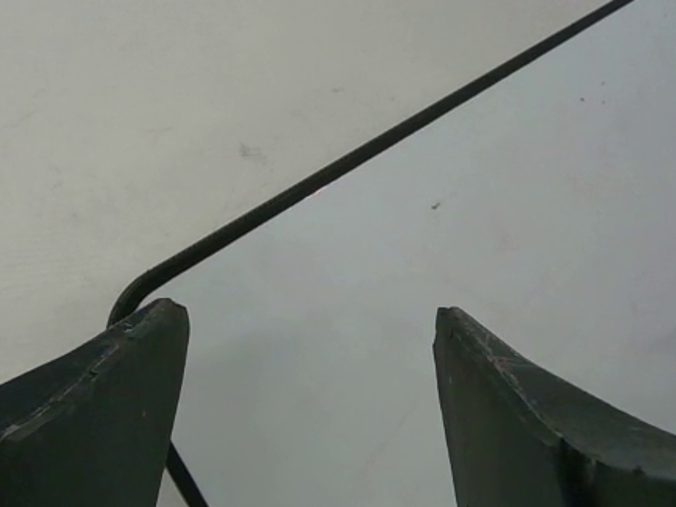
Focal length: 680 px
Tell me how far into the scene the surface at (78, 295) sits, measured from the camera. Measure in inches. roughly 15.7 inches
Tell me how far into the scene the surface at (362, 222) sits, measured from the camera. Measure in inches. roughly 10.8 inches
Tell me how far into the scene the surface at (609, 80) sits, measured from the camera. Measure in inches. roughly 14.9 inches
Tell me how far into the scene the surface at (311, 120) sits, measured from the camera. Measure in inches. roughly 20.5 inches
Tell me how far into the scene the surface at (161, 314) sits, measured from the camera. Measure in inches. roughly 5.3 inches
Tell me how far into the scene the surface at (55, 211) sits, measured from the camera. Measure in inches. roughly 16.5 inches
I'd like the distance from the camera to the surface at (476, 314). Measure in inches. roughly 12.5 inches
